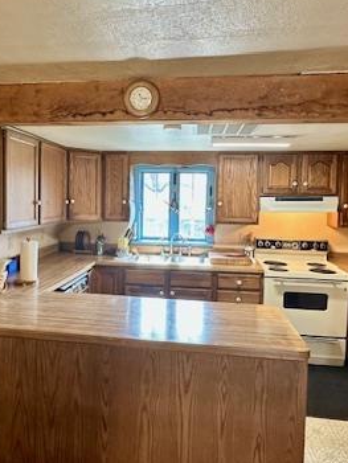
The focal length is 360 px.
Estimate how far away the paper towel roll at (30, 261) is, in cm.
278.5
